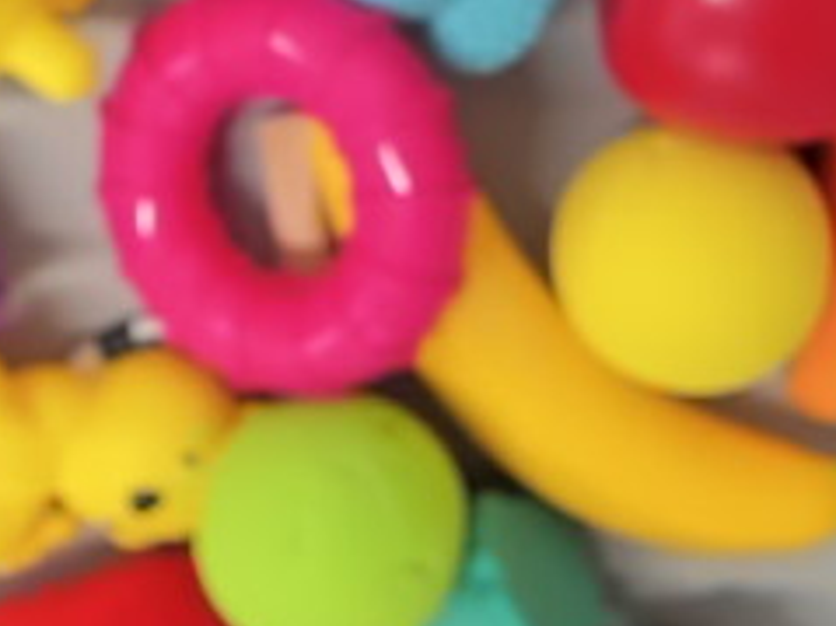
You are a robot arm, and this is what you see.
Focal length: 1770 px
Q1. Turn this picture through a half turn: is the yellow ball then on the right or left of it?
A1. left

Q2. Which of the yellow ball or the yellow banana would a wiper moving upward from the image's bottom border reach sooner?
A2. the yellow banana

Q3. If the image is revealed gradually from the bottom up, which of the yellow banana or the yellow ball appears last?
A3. the yellow ball

